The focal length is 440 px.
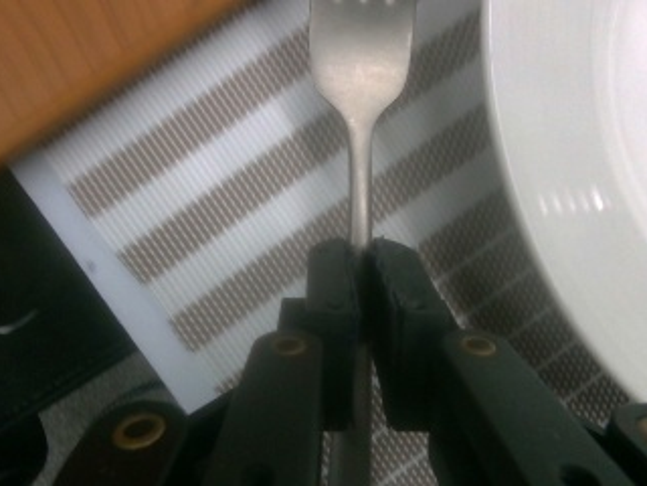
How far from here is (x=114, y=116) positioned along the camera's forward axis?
11.7 centimetres

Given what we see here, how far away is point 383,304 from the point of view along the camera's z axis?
3.27 inches

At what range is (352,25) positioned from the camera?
0.09 m

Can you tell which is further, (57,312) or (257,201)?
(57,312)

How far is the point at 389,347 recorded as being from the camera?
0.08 m

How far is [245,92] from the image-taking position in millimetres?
119

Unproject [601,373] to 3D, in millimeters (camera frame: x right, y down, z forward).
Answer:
(84, 39, 133)

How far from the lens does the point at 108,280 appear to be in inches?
4.75

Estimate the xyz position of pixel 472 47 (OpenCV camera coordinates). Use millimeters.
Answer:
(42, -55, 124)

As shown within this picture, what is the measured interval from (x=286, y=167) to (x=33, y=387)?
9.91 inches

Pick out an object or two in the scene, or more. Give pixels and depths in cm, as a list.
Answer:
- fork (360, 71): 9.3 cm

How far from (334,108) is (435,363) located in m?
0.06

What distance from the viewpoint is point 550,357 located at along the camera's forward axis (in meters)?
0.13

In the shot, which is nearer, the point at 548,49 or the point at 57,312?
the point at 548,49

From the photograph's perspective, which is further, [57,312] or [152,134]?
[57,312]

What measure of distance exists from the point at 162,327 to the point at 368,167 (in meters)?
0.07

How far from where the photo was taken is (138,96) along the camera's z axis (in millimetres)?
118

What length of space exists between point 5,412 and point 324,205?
270 mm
